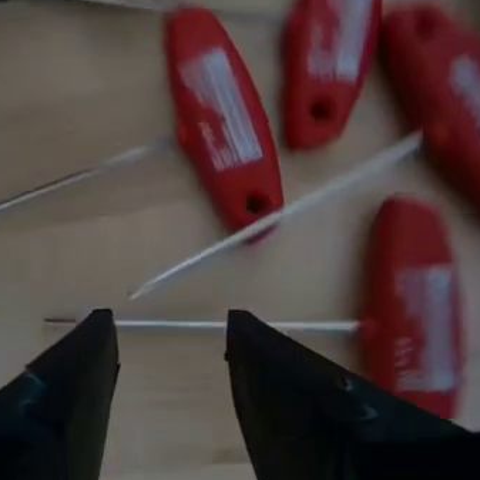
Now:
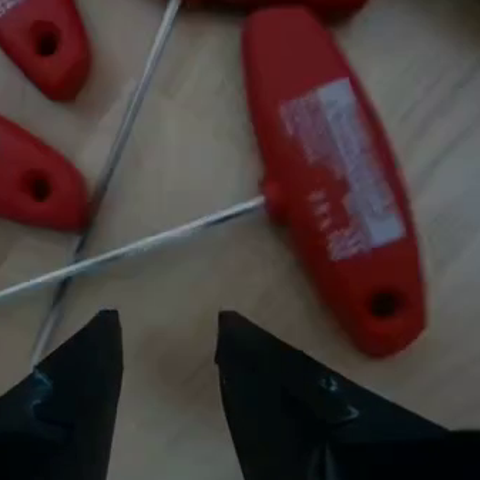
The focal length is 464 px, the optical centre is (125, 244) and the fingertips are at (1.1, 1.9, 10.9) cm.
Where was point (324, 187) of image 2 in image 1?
[410, 337]
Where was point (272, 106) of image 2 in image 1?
[392, 266]
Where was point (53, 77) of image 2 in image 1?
[305, 134]
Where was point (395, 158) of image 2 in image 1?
[462, 334]
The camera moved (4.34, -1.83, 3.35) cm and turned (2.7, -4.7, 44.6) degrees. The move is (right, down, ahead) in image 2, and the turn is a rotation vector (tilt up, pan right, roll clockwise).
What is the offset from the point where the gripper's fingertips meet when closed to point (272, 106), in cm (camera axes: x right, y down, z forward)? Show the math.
Same point in image 1: (392, 266)
Lens distortion: small
Corrected for the turn = (392, 266) rotated by (-2.7, 4.7, -44.6) degrees = (382, 71)
Disparity in x = 382 − 272 = 110 px
Pixels from centre = 382 − 125 = 257 px
Depth = (focal length × move right − pixels from centre × move ahead) / disparity = (464 × 4.34 − 257 × 3.35) / 110 = (2013.76 − 860.95) / 110 = 1152.81 / 110 = 10.5 cm
Right of the camera = (x − centre x) × depth / focal length = (272 − 125) × 10.5 / 464 = 3.3 cm
Down from the camera = (y − centre y) × depth / focal length = (106 − 244) × 10.5 / 464 = -3.1 cm
Offset = (right, down, depth) − fingertips = (3.3, -3.1, 10.5) − (1.1, 1.9, 10.9) = (2.2, -5.0, -0.4) cm
Between the fingers? no
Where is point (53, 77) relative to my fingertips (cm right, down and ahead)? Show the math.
Same point in image 1: (305, 134)
Lens distortion: small
Corrected for the turn = (305, 134) rotated by (-2.7, 4.7, -44.6) degrees = (219, 43)
Disparity in x = 219 − 53 = 166 px
Pixels from centre = 219 − 125 = 94 px
Depth = (focal length × move right − pixels from centre × move ahead) / disparity = (464 × 4.34 − 94 × 3.35) / 166 = (2013.76 − 314.9) / 166 = 1698.86 / 166 = 10.2 cm
Right of the camera = (x − centre x) × depth / focal length = (53 − 125) × 10.2 / 464 = -1.6 cm
Down from the camera = (y − centre y) × depth / focal length = (77 − 244) × 10.2 / 464 = -3.7 cm
Offset = (right, down, depth) − fingertips = (-1.6, -3.7, 10.2) − (1.1, 1.9, 10.9) = (-2.7, -5.6, -0.7) cm
Between the fingers? no
